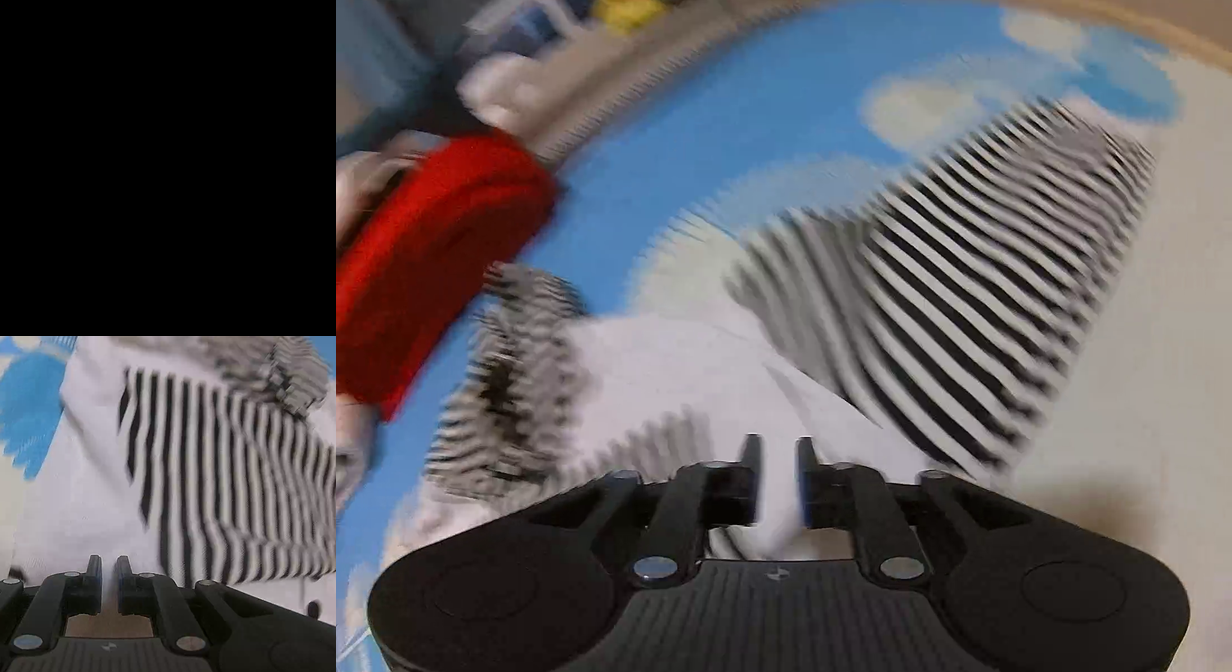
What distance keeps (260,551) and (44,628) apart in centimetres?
19.7

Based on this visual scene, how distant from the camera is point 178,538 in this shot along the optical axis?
207 millimetres

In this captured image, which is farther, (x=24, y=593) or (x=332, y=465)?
(x=332, y=465)

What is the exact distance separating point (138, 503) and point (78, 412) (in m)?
0.095

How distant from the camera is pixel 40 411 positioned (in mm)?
212

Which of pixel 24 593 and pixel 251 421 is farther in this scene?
pixel 251 421

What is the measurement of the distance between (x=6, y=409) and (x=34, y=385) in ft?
0.121

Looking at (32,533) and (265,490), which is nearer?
(32,533)

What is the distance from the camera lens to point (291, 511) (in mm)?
252

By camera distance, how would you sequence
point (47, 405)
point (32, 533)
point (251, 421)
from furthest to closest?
point (251, 421), point (47, 405), point (32, 533)

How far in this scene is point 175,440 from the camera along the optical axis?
23.8 centimetres

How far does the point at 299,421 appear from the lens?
0.982 feet

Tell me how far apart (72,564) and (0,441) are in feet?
0.385

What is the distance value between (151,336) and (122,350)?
3.6 cm

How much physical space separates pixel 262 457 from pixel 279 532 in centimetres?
7.6

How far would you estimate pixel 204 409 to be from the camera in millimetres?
261

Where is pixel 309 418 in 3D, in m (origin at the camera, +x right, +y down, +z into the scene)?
(0.189, -0.107, 0.317)

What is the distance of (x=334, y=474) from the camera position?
0.285m

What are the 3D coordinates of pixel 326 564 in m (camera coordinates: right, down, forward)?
(0.162, 0.060, 0.242)

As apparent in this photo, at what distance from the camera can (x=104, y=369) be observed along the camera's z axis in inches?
9.55

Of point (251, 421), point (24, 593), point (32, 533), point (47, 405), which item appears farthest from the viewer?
point (251, 421)

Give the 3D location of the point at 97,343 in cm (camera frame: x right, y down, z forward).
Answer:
(-6.7, -16.7, 24.7)

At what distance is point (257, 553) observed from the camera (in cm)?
22.4
